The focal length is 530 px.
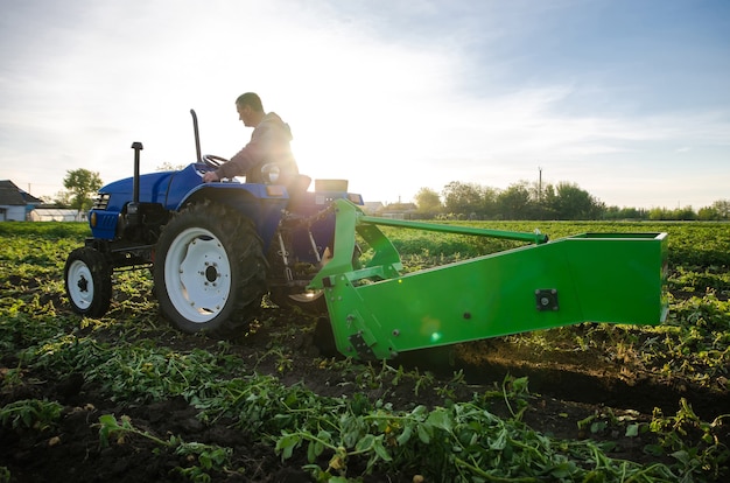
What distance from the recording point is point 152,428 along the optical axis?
2.53 meters

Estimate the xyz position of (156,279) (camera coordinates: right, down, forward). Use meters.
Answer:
(-1.82, 0.33, 4.61)

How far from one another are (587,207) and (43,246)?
71.6 m

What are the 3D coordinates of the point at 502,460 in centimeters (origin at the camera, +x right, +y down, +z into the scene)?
(54, 87, 209)

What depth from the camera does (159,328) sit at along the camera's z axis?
15.5ft

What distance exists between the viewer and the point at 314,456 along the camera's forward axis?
6.88 ft

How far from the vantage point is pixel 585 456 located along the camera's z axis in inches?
88.4

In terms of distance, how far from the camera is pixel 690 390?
3.24 meters

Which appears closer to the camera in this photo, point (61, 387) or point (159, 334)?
point (61, 387)

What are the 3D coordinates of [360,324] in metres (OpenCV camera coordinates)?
(-0.03, 0.53, 3.34)

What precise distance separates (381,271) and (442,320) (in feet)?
3.66

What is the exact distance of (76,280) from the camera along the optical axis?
5586 mm

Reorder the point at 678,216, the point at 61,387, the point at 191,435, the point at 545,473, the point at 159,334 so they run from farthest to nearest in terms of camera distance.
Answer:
the point at 678,216 > the point at 159,334 > the point at 61,387 > the point at 191,435 > the point at 545,473

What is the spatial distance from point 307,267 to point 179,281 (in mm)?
1129

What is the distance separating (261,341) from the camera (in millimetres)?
4363

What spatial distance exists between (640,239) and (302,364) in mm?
2298

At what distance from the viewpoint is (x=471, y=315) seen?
2.91m

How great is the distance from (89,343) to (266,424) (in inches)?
76.5

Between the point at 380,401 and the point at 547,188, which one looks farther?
the point at 547,188

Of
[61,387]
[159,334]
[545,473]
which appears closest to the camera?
[545,473]

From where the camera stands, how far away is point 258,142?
4.33 m

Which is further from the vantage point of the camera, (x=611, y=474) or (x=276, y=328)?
(x=276, y=328)

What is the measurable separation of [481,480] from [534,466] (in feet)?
0.93
